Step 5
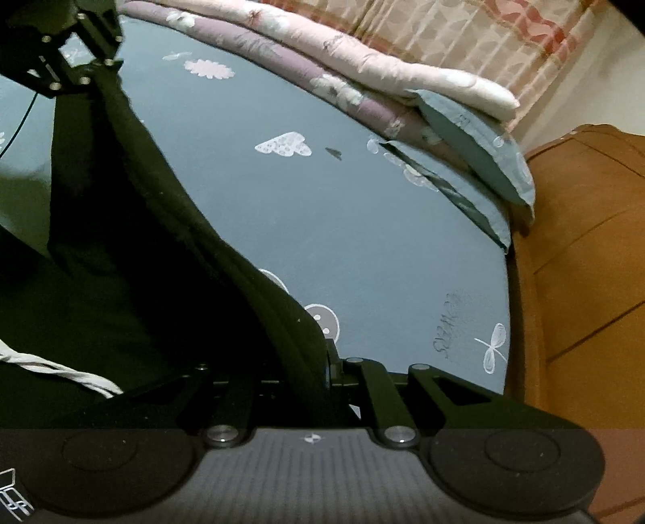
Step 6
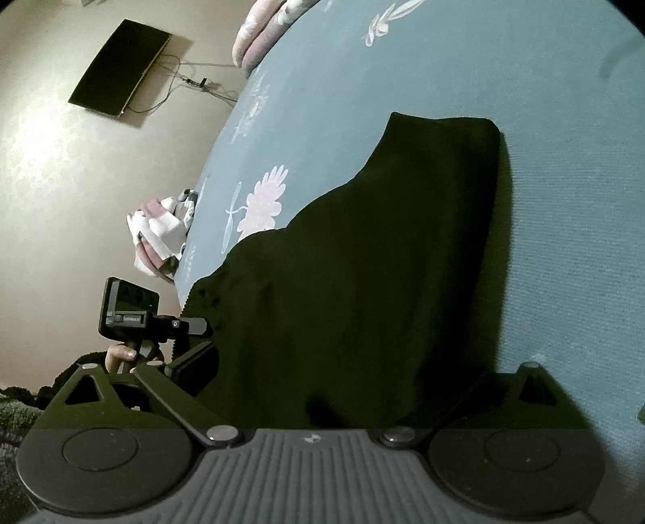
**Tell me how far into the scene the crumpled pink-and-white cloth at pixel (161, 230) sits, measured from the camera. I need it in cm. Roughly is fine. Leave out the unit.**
97

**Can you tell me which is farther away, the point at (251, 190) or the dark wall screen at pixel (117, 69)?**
dark wall screen at pixel (117, 69)

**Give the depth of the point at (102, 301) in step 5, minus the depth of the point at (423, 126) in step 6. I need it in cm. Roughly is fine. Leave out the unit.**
6

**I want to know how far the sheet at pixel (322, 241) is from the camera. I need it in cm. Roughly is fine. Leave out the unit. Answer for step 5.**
39

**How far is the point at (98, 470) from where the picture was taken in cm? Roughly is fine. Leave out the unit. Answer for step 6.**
3

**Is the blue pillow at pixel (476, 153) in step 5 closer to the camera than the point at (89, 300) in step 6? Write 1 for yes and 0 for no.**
1

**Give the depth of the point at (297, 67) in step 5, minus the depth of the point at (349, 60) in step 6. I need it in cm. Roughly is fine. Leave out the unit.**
41

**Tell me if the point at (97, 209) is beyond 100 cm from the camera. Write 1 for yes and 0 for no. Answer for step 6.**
1

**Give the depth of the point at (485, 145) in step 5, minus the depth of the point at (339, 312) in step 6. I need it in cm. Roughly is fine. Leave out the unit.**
46

